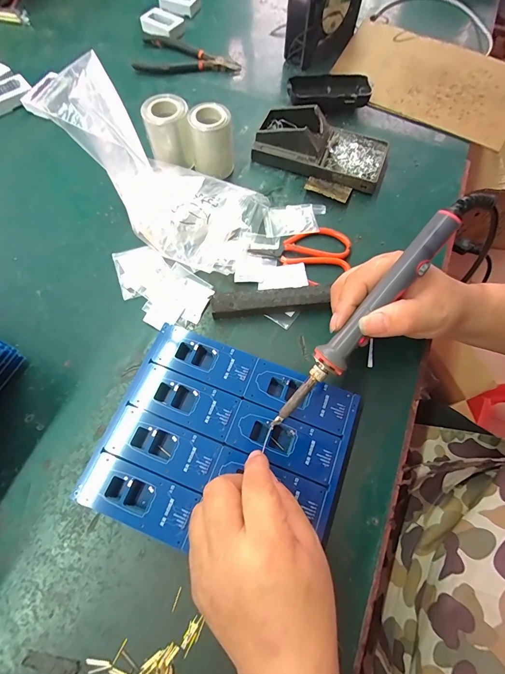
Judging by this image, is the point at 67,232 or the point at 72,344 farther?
the point at 67,232

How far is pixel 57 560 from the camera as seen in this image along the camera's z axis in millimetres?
255

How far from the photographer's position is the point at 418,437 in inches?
17.20

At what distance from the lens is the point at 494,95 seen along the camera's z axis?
1.468 ft

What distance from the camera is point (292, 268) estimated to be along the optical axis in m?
0.347

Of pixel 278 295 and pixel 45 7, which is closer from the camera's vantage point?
pixel 278 295

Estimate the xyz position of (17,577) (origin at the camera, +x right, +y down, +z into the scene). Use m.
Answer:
(-0.181, 0.185, 0.249)

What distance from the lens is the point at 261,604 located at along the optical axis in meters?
0.177

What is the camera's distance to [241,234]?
0.371m

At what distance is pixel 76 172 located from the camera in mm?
407

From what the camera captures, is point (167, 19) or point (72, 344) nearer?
point (72, 344)

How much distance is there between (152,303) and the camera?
1.083ft

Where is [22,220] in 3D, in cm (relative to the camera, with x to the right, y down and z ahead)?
(-27.0, -13.6, 37.9)

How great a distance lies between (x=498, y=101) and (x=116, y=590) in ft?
2.330

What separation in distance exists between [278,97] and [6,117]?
37.2 centimetres

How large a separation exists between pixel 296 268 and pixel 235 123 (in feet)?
0.815

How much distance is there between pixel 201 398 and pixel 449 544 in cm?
23.8

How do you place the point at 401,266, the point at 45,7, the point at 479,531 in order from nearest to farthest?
the point at 401,266
the point at 479,531
the point at 45,7

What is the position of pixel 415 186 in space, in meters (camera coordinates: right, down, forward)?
(0.205, -0.189, 0.407)

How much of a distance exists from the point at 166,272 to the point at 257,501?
0.237 m

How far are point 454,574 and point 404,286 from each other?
0.222 metres

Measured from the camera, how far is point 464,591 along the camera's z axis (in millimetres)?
236

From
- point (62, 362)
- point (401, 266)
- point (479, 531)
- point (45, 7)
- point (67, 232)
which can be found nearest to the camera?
point (401, 266)
